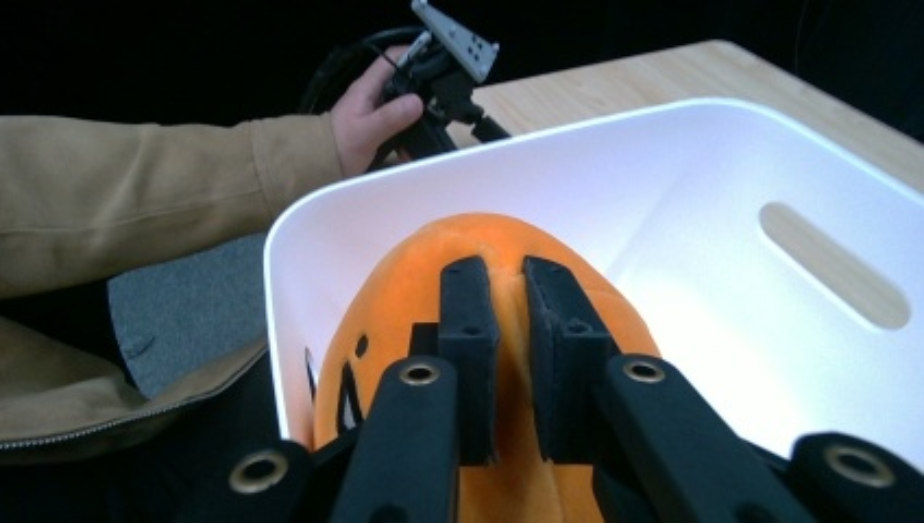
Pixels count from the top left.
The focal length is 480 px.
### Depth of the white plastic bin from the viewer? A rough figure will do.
Its depth is about 10 inches.

